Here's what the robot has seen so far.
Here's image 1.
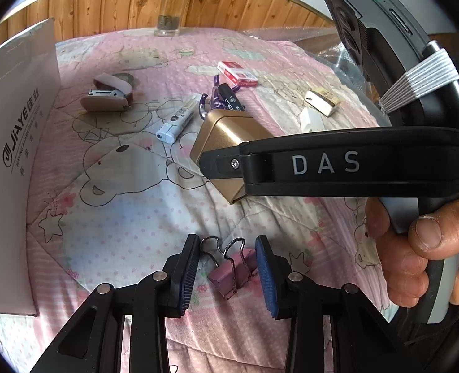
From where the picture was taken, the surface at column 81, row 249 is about 9.5cm away.
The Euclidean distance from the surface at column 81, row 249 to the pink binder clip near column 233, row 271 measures 10.4cm.
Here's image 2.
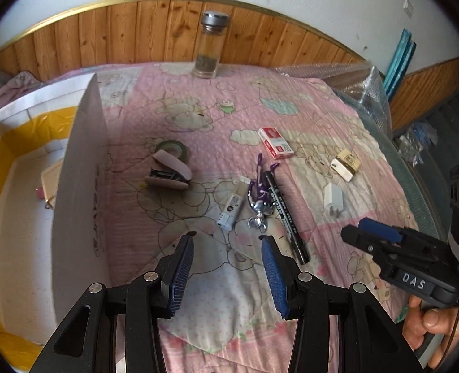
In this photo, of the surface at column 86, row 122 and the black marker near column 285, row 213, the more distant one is the black marker near column 285, row 213.
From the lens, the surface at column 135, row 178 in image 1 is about 13.5cm away.
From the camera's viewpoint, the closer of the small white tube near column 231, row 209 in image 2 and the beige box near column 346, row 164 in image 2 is the small white tube.
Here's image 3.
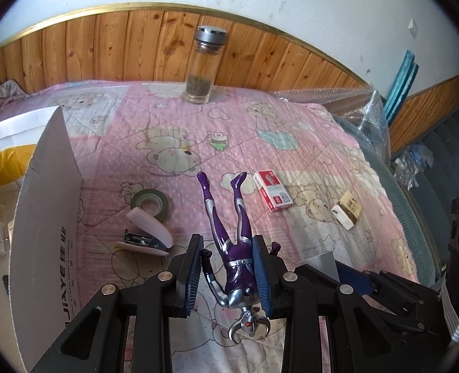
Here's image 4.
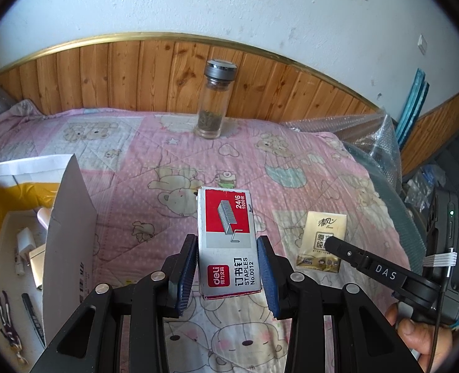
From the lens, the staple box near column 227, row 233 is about 11.3cm away.
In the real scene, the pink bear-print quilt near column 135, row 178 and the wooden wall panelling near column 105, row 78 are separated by 33.7cm, point to point.
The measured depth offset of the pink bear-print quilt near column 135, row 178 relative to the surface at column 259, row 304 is 9.6cm.
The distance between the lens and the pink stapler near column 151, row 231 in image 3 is 17.9cm.
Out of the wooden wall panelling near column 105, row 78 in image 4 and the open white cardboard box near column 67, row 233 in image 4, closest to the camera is the open white cardboard box.
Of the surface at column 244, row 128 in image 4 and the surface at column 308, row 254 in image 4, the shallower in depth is the surface at column 308, row 254 in image 4.
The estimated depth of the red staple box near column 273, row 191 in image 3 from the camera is 28.1cm.
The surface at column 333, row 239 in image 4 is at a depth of 18.4cm.
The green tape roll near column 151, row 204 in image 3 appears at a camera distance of 22.4cm.
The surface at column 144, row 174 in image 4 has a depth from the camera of 32.4cm.
